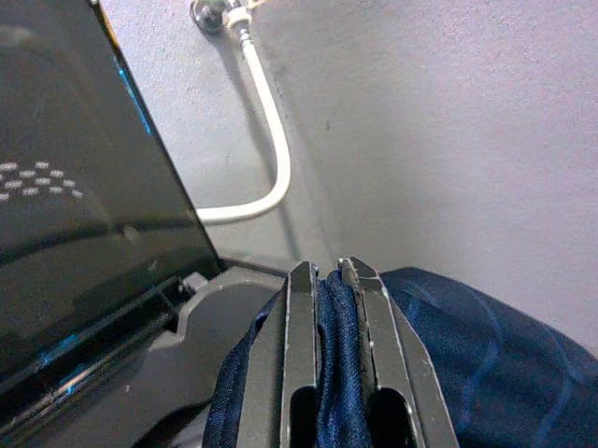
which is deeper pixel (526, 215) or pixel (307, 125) pixel (307, 125)
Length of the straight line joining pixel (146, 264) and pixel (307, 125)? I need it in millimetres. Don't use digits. four hundred ninety-nine millimetres
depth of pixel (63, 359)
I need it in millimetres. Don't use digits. three hundred twenty-two millimetres
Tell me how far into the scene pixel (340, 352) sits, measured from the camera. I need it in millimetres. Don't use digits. eighty-two millimetres
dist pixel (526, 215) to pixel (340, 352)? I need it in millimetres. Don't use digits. six hundred twenty millimetres
